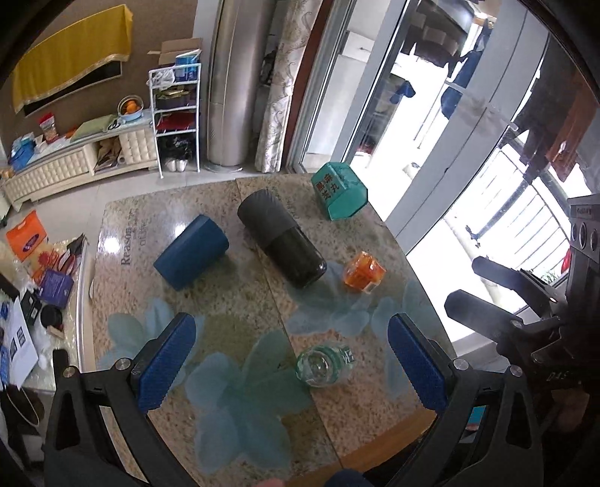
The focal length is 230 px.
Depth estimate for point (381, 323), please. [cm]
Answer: 38.0 cm.
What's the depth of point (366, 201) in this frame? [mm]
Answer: 487 mm.
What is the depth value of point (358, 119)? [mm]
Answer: 951 mm.
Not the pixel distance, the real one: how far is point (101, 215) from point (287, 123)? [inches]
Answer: 58.4 in.
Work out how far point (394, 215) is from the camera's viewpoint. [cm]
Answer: 87.3 cm.
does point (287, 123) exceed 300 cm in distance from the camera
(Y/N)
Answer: N.
